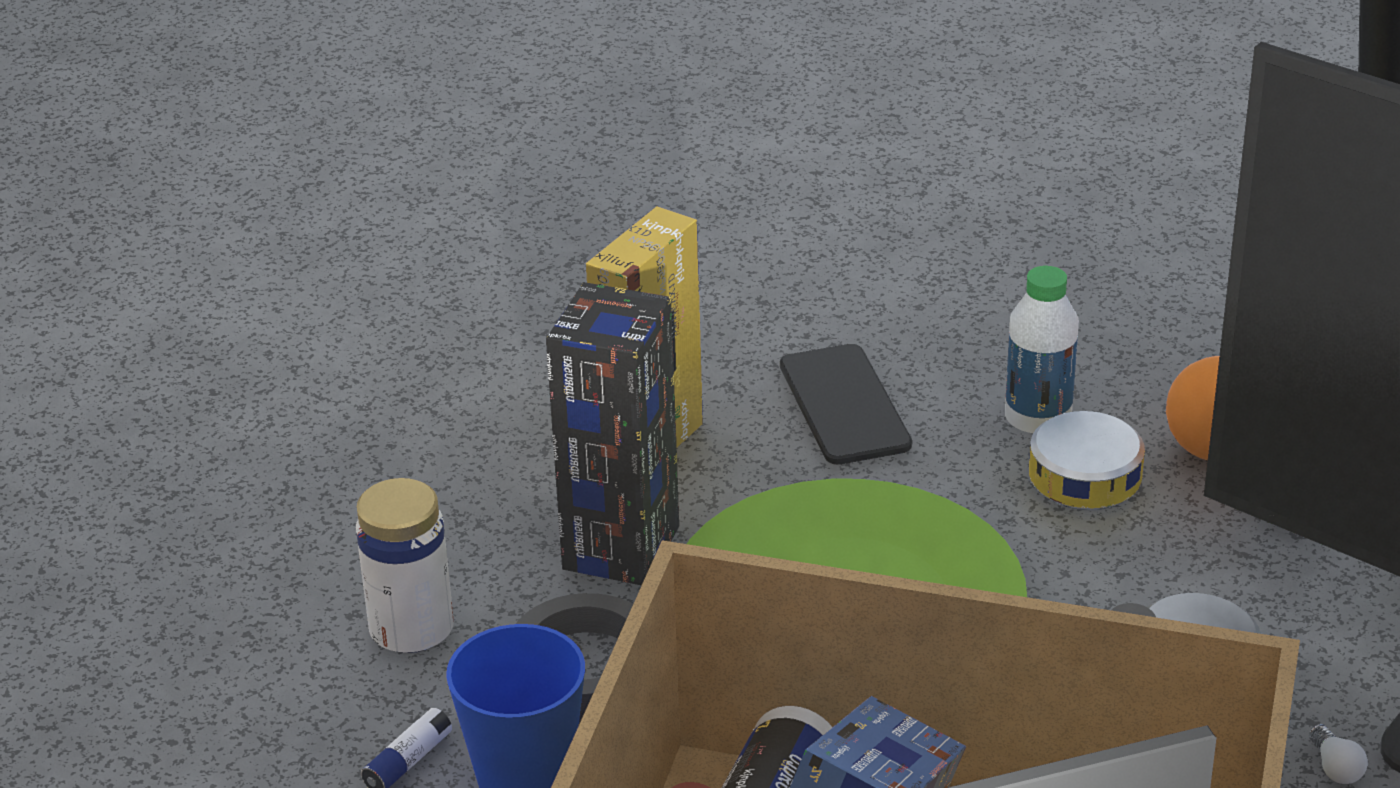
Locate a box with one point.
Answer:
(614, 430)

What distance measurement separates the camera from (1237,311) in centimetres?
173.2

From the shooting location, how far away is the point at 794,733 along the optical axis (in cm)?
165.6

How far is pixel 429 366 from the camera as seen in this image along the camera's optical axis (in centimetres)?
213.4

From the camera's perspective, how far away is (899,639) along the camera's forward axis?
5.444 ft

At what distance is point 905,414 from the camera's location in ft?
6.78

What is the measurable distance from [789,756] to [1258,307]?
0.43 metres

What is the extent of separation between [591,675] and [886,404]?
0.37 meters

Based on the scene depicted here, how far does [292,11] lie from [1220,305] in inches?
39.56

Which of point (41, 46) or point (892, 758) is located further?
point (41, 46)

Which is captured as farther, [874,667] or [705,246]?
[705,246]

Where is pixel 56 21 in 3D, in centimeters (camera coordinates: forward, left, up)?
(263.2, 64.3, 37.2)

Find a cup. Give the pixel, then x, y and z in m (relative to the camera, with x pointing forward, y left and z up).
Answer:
[517, 686], at (1.747, 0.121, -0.194)

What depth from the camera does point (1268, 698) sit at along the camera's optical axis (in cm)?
160.7

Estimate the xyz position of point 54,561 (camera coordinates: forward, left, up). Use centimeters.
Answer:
(194.4, 47.6, -12.4)

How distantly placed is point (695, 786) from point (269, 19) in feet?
4.25

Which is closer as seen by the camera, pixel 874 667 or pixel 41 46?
pixel 874 667

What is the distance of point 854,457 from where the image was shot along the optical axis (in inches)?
79.27

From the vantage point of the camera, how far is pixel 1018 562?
189.0 centimetres
